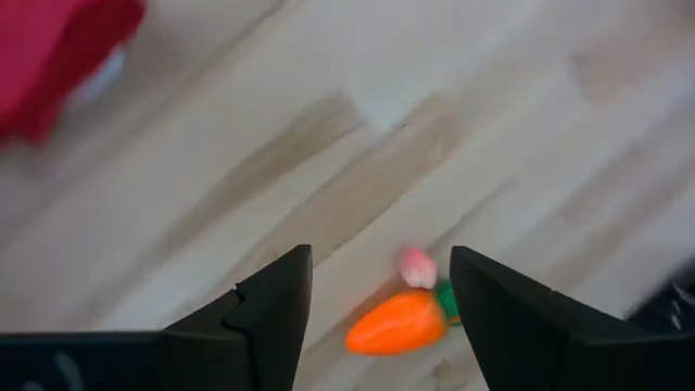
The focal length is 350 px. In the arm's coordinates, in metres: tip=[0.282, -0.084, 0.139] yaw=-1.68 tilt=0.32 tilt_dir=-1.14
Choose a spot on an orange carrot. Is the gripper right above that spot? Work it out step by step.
Orange carrot: at (396, 323)
Where the gripper would land: (305, 186)
Error right in the image ~ 0.063 m
Error up in the image ~ -0.104 m
Image right, in the arm's axes = (cos(yaw), sin(yaw)) = (cos(-1.68), sin(-1.68)) = (-0.109, -0.994)
Image up, in the arm's axes = (-sin(yaw), cos(yaw)) = (0.994, -0.109)
Move = error right * image right + error up * image up = 0.063 * (-0.109, -0.994) + (-0.104) * (0.994, -0.109) = (-0.110, -0.051) m
Goal = tip + move = (0.282, -0.084) + (-0.110, -0.051) = (0.172, -0.135) m
Distance to move = sqrt((-0.110)**2 + (-0.051)**2) = 0.121 m
Lined up (within 0.02 m)? 0.121 >= 0.02, so no
